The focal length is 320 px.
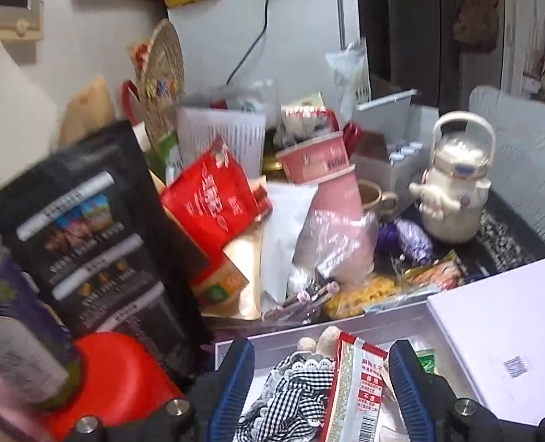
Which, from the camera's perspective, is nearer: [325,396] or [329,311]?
[325,396]

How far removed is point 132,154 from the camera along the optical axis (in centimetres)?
23.1

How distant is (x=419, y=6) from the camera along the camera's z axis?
243.8cm

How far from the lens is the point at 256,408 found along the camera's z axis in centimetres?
23.6

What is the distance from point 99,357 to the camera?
7.22 inches

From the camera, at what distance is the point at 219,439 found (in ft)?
0.228

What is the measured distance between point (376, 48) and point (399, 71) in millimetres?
385

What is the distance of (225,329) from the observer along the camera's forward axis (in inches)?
12.69

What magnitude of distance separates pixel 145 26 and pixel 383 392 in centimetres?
100.6

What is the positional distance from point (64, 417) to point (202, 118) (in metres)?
0.388

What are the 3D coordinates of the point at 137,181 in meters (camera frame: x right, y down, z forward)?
(-0.107, -0.033, 0.236)

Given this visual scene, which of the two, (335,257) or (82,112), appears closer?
(82,112)

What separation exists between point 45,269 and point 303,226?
249mm

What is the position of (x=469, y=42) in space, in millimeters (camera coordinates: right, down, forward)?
(1225, -1249, 1584)

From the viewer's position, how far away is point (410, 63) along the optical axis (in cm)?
293.1

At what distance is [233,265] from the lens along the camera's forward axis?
0.294 m

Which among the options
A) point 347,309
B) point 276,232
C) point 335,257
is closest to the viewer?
point 335,257
